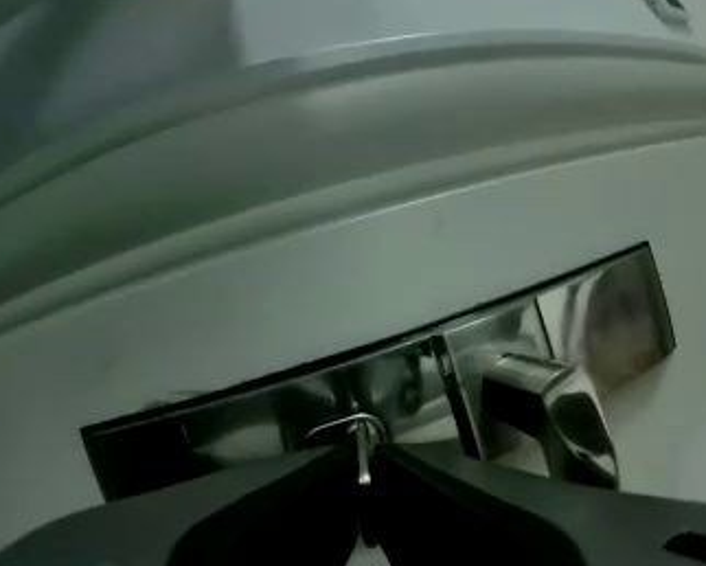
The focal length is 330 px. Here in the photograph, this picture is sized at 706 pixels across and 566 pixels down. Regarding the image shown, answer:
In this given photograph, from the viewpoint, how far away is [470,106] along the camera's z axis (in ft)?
0.59

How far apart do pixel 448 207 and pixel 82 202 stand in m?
0.20

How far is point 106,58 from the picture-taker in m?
0.20

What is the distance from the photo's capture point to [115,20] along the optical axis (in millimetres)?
206

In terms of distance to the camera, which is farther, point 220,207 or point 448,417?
point 220,207

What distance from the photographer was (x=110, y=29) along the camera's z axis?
0.668 feet

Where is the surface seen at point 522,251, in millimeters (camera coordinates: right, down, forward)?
(85, -16, 155)

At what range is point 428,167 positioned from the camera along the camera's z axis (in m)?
0.17

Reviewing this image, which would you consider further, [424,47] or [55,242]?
[424,47]

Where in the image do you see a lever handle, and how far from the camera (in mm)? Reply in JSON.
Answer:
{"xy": [560, 406], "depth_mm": 90}

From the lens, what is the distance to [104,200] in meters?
0.16

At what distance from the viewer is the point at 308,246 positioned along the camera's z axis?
152mm

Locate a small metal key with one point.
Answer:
(360,437)

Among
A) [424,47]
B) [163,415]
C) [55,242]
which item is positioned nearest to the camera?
[163,415]

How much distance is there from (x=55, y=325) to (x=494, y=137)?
0.27 metres

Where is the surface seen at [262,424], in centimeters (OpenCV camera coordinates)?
(-3.8, 5.9, 13.0)

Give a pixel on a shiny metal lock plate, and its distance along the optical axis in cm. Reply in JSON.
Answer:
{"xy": [305, 406], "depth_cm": 13.2}

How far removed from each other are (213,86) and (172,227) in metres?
0.09

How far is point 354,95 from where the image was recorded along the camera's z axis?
0.580ft

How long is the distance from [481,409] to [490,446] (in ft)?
0.06
